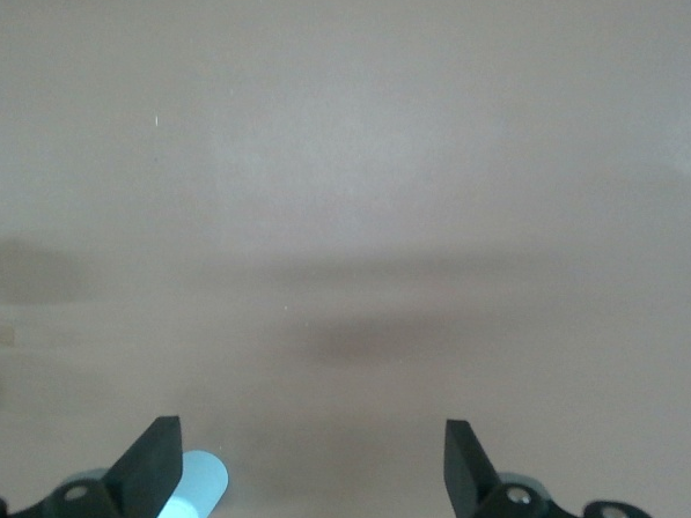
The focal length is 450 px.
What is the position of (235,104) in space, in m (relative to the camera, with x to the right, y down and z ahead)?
(-0.125, -0.175, 0.510)

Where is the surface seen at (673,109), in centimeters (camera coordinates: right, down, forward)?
(37.2, -17.0, 50.4)

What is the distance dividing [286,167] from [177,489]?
386 millimetres

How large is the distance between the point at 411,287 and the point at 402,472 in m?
0.24

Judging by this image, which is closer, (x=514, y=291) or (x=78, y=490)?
(x=78, y=490)

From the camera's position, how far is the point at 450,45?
499 millimetres

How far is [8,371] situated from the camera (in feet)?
1.82

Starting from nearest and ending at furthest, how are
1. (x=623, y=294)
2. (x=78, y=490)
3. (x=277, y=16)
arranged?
(x=78, y=490) → (x=277, y=16) → (x=623, y=294)

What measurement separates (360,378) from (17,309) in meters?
0.43

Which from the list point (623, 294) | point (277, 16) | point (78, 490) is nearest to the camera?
point (78, 490)

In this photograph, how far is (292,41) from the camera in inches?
19.72

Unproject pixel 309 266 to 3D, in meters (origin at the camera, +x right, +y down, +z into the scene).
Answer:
(-0.043, 0.009, 0.533)

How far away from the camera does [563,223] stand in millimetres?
523

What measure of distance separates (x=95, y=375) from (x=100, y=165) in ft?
0.84

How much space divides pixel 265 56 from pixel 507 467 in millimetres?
580

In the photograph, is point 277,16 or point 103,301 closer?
point 277,16

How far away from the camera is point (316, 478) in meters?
0.57

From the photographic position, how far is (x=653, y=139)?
0.51 meters

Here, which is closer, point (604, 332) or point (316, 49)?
point (316, 49)

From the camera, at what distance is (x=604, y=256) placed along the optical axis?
20.74 inches

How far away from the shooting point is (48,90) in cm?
51.0

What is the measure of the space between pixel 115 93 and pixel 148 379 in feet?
1.13

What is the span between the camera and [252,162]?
0.52 metres
